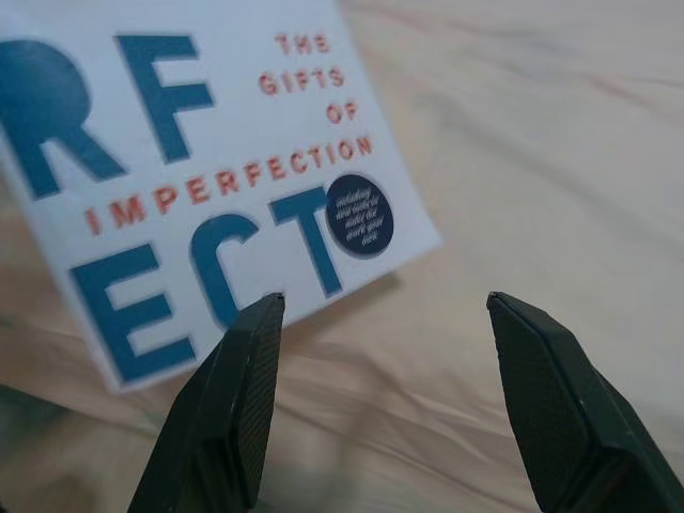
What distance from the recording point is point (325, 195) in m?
0.19

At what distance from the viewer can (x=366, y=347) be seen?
205mm

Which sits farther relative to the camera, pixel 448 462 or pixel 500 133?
pixel 500 133

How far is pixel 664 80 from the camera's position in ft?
1.02

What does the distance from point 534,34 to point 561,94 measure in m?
0.09

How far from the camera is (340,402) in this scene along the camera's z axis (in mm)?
229

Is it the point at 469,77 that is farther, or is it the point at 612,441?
the point at 469,77

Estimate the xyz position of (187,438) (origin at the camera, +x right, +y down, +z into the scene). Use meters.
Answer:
(-0.024, 0.029, 0.067)

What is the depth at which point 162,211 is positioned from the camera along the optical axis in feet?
0.49

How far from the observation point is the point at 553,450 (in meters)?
0.08

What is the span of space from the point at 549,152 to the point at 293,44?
0.17 m

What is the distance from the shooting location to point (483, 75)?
1.097 feet

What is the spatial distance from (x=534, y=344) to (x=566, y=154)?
8.85 inches

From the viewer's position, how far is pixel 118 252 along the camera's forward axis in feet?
0.46

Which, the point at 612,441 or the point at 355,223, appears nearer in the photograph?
the point at 612,441

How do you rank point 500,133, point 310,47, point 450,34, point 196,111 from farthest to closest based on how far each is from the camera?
1. point 450,34
2. point 500,133
3. point 310,47
4. point 196,111

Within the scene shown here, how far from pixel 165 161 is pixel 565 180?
219mm

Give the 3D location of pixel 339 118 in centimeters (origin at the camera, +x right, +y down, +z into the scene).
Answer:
(-0.1, -6.0, 20.0)

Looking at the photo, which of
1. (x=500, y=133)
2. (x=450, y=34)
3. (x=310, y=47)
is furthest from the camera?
(x=450, y=34)

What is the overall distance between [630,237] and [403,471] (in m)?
0.18

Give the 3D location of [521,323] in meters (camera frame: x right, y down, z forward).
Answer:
(0.038, 0.016, 0.091)

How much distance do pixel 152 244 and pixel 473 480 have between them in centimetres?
20.6

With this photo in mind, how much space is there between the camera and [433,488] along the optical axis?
0.807 feet
